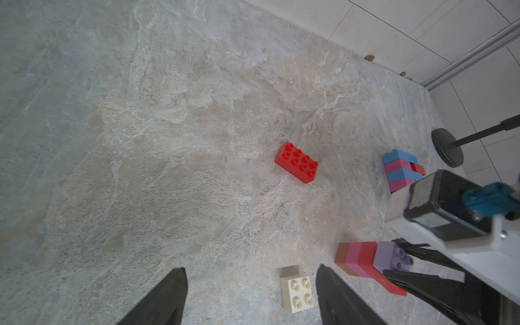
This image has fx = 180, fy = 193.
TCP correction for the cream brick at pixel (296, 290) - right by 5.2 cm, down by 12.4 cm
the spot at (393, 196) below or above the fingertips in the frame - above
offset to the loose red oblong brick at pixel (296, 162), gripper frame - right by 6.4 cm, down by 2.1 cm, forward by 17.4 cm
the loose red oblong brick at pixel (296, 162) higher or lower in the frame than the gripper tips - higher
